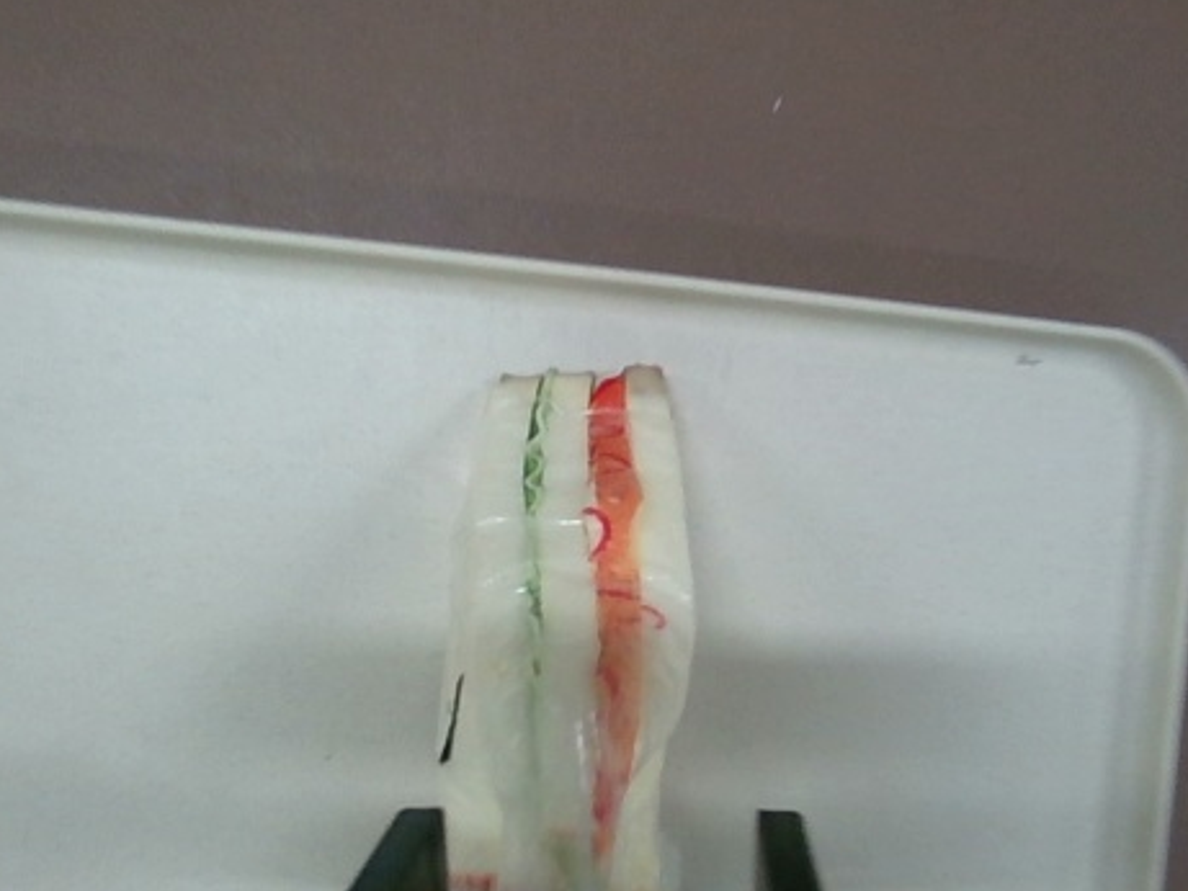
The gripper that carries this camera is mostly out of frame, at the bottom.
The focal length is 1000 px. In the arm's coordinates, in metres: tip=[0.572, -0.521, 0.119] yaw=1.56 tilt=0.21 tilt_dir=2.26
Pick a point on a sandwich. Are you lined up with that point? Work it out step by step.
Sandwich: at (570, 652)
Going straight down, the gripper lands at: (585, 780)
Gap right in the picture ≈ -0.002 m
Gap up in the picture ≈ 0.026 m
Picture right, in the arm's axes = (cos(yaw), sin(yaw)) = (cos(1.56), sin(1.56)) = (0.011, 1.000)
Picture up, in the arm's axes = (-sin(yaw), cos(yaw)) = (-1.000, 0.011)
Move = gap right × picture right + gap up × picture up = -0.002 × (0.011, 1.000) + 0.026 × (-1.000, 0.011) = (-0.026, -0.002) m
Goal = tip + move = (0.572, -0.521) + (-0.026, -0.002) = (0.546, -0.523) m
Length of the move = √((-0.026)² + (-0.002)²) = 0.026 m
Lined up (within 0.02 m)? 0.026 ≥ 0.02, so no
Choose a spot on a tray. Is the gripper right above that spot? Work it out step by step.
Tray: at (158, 549)
Going straight down, the gripper lands at: (585, 780)
Gap right in the picture ≈ -0.106 m
Gap up in the picture ≈ 0.047 m
Picture right, in the arm's axes = (cos(yaw), sin(yaw)) = (cos(1.56), sin(1.56)) = (0.011, 1.000)
Picture up, in the arm's axes = (-sin(yaw), cos(yaw)) = (-1.000, 0.011)
Move = gap right × picture right + gap up × picture up = -0.106 × (0.011, 1.000) + 0.047 × (-1.000, 0.011) = (-0.048, -0.105) m
Goal = tip + move = (0.572, -0.521) + (-0.048, -0.105) = (0.524, -0.626) m
Length of the move = √((-0.048)² + (-0.105)²) = 0.115 m
Lined up (within 0.02 m)? 0.115 ≥ 0.02, so no
